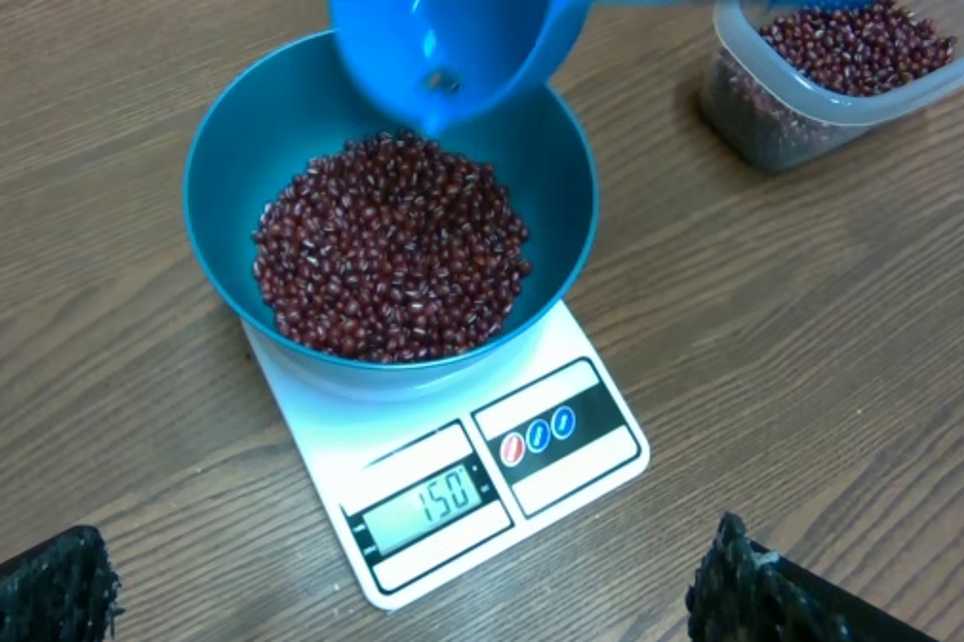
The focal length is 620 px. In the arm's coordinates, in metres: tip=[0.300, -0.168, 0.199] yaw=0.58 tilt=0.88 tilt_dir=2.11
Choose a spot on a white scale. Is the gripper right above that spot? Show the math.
White scale: at (454, 465)
Spot straight below the gripper: (393, 600)
Offset right in the image ≈ 0.028 m
Offset up in the image ≈ 0.058 m
Image right, in the arm's axes = (cos(yaw), sin(yaw)) = (cos(0.58), sin(0.58)) = (0.836, 0.548)
Image up, in the arm's axes = (-sin(yaw), cos(yaw)) = (-0.548, 0.836)
Move = offset right × image right + offset up × image up = 0.028 × (0.836, 0.548) + 0.058 × (-0.548, 0.836) = (-0.008, 0.064) m
Target = tip + move = (0.300, -0.168) + (-0.008, 0.064) = (0.292, -0.104) m
Length of the move = √((-0.008)² + 0.064²) = 0.064 m
Lined up (within 0.02 m)? 0.064 ≥ 0.02, so no
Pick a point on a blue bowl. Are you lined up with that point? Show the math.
Blue bowl: at (284, 117)
Spot straight below the gripper: (393, 600)
Offset right in the image ≈ -0.057 m
Offset up in the image ≈ 0.209 m
Image right, in the arm's axes = (cos(yaw), sin(yaw)) = (cos(0.58), sin(0.58)) = (0.836, 0.548)
Image up, in the arm's axes = (-sin(yaw), cos(yaw)) = (-0.548, 0.836)
Move = offset right × image right + offset up × image up = -0.057 × (0.836, 0.548) + 0.209 × (-0.548, 0.836) = (-0.162, 0.143) m
Target = tip + move = (0.300, -0.168) + (-0.162, 0.143) = (0.138, -0.025) m
Length of the move = √((-0.162)² + 0.143²) = 0.216 m
Lined up (within 0.02 m)? 0.216 ≥ 0.02, so no
